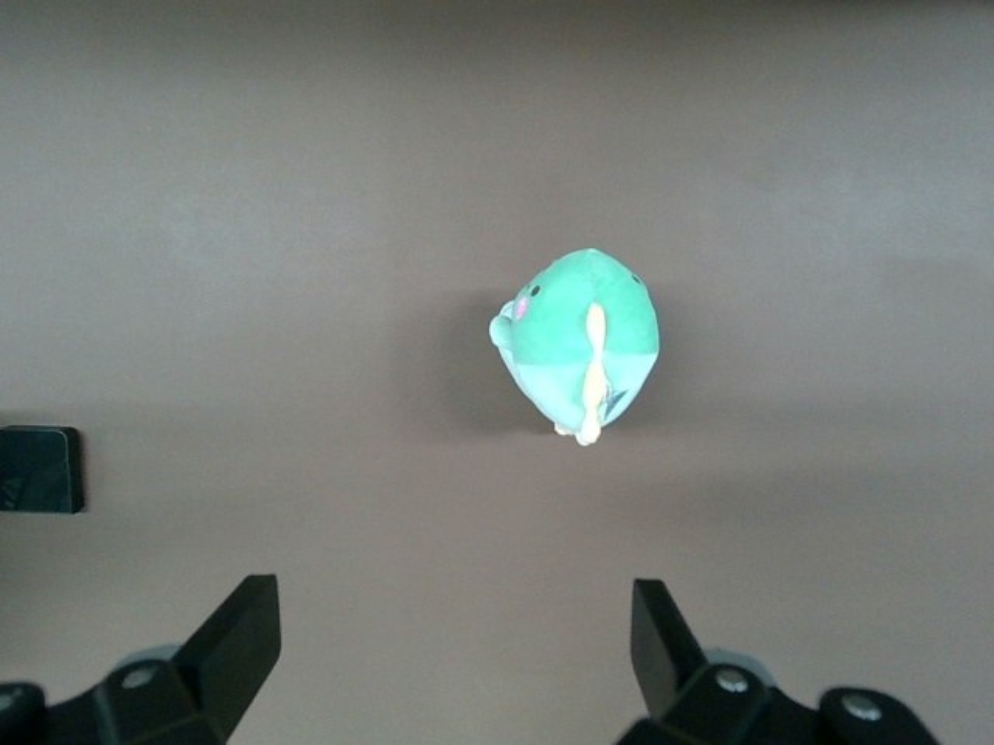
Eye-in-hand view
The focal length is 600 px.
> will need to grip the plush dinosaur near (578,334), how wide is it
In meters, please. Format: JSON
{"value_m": 0.111}
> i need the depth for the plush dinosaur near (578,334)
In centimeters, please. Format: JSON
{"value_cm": 38.8}
